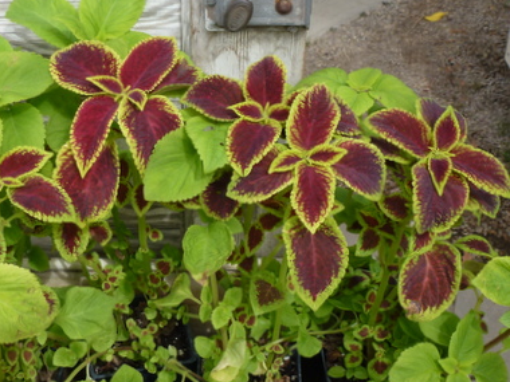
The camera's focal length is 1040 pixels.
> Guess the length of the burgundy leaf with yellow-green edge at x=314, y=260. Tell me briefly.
About 6.7cm, I think.
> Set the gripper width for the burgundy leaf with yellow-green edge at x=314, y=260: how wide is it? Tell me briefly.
About 4.3cm across.
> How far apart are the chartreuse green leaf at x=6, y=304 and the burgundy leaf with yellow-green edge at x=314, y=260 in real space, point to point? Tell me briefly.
22.4cm
